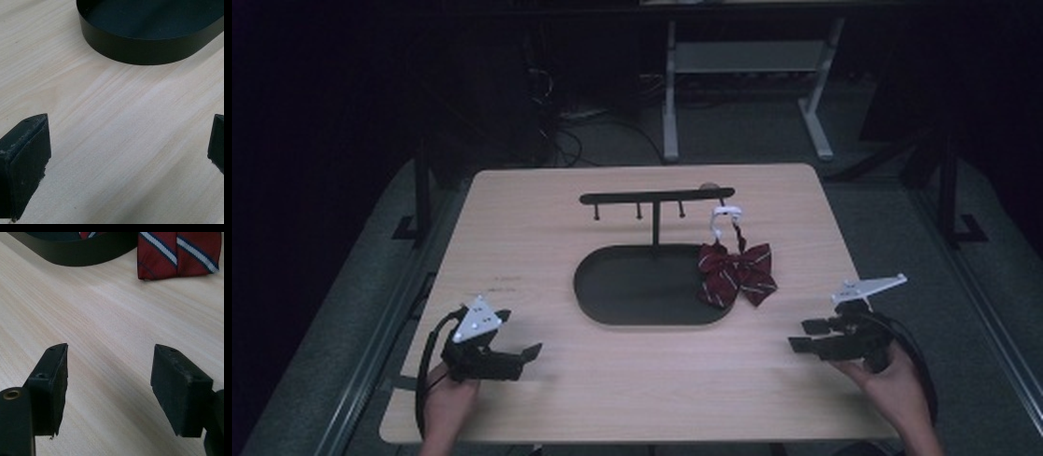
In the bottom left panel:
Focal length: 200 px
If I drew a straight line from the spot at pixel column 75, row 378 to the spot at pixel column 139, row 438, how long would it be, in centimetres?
They're about 6.0 cm apart.
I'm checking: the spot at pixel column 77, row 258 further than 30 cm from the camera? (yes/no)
No
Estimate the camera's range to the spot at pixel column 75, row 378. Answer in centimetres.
It's roughly 15.0 cm from the lens.
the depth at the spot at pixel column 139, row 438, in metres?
Close to 0.130 m.
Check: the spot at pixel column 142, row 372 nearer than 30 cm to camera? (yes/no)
Yes
